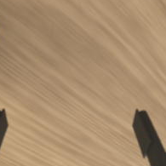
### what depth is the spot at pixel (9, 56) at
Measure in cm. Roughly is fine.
21 cm

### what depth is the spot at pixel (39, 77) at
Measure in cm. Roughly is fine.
23 cm

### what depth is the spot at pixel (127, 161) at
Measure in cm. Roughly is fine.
32 cm

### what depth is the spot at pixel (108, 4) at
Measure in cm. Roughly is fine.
20 cm

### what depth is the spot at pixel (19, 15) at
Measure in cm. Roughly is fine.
19 cm

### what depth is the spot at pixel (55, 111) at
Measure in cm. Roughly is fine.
25 cm

